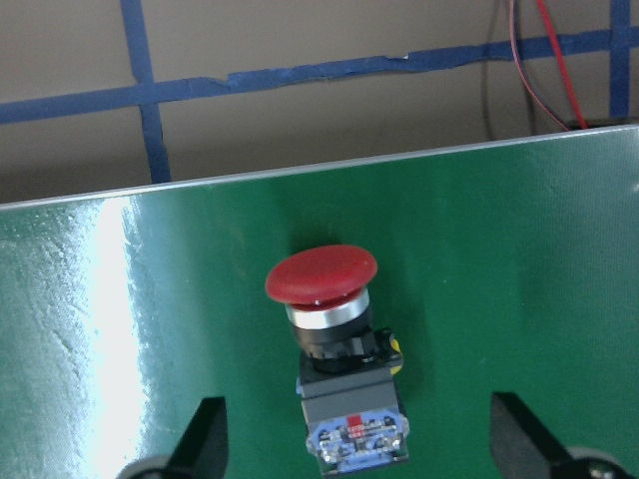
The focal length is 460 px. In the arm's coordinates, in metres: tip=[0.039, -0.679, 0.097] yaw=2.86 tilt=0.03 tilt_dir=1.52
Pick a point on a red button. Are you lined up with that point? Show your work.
Red button: at (320, 274)
Spot straight below the gripper: (355, 406)
Gap right in the picture ≈ -0.011 m
Gap up in the picture ≈ 0.046 m
Picture right, in the arm's axes = (cos(yaw), sin(yaw)) = (cos(2.86), sin(2.86)) = (-0.961, 0.278)
Picture up, in the arm's axes = (-sin(yaw), cos(yaw)) = (-0.278, -0.961)
Move = gap right · picture right + gap up · picture up = -0.011 · (-0.961, 0.278) + 0.046 · (-0.278, -0.961) = (-0.002, -0.047) m
Goal = tip + move = (0.039, -0.679) + (-0.002, -0.047) = (0.037, -0.726) m
Distance to move = √((-0.002)² + (-0.047)²) = 0.047 m
Lined up (within 0.02 m)? 0.047 ≥ 0.02, so no
